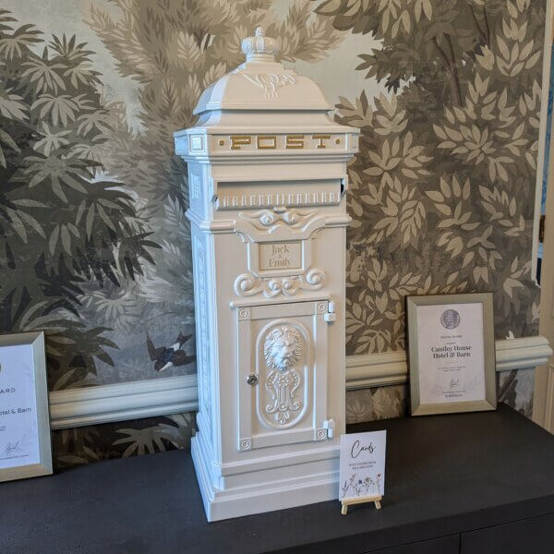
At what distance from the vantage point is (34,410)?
1.31 m

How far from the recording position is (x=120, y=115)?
1.28 m

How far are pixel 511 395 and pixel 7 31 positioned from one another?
166 centimetres

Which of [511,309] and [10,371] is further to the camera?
[511,309]

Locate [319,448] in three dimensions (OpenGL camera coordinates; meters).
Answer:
(0.09, -0.38, -1.22)

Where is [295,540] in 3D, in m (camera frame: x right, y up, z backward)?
(0.04, -0.53, -1.12)

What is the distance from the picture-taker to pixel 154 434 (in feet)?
4.80

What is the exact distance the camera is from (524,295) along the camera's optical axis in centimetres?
165

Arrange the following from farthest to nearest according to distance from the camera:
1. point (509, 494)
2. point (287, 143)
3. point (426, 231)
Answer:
point (426, 231), point (509, 494), point (287, 143)

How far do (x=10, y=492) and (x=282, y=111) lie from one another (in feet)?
3.43

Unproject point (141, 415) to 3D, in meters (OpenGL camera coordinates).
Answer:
(-0.35, -0.36, -1.42)

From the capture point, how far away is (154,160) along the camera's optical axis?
1323 mm

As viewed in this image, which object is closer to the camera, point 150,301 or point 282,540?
point 282,540

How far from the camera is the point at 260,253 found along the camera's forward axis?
43.6 inches

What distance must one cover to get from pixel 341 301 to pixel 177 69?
2.17ft

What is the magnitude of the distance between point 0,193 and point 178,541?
0.85 meters

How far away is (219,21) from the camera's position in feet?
4.25

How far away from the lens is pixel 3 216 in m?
1.26

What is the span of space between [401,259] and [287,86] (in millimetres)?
654

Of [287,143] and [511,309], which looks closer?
[287,143]

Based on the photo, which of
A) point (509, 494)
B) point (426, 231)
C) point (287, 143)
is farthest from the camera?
point (426, 231)

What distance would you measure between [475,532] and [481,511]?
0.05 m

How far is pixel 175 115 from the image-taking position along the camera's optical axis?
4.30 feet
